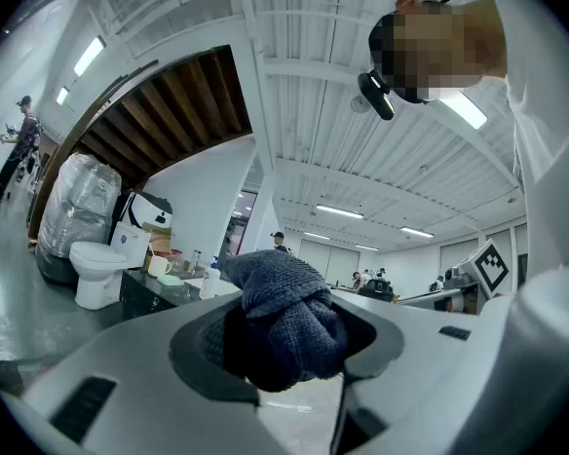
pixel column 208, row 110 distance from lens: 1372 millimetres
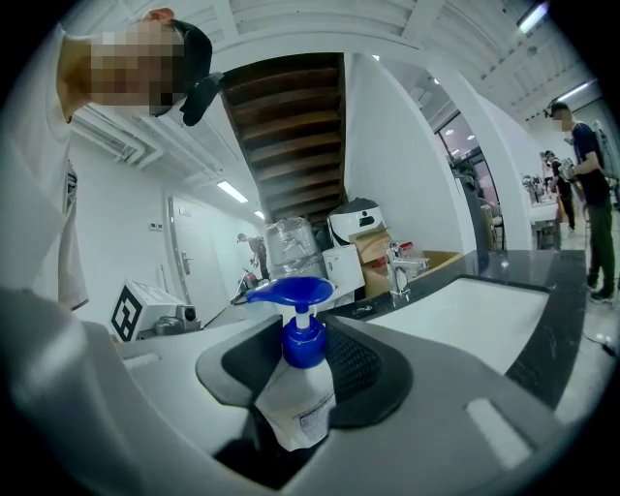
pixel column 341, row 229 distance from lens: 1403 millimetres
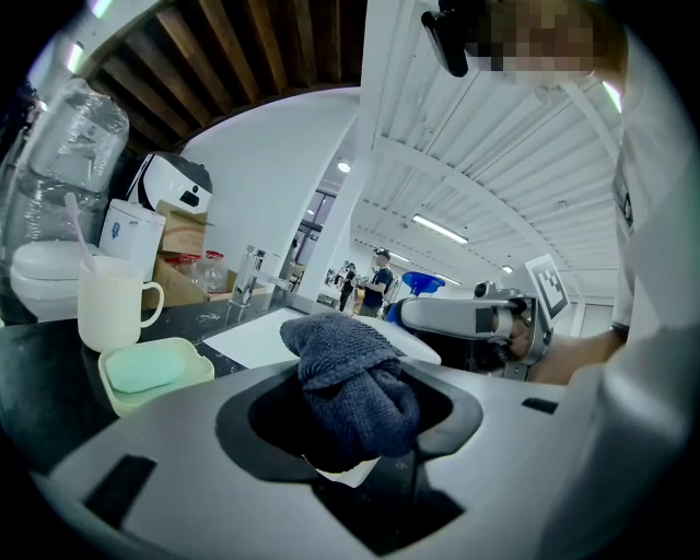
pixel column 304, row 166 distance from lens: 1121 millimetres
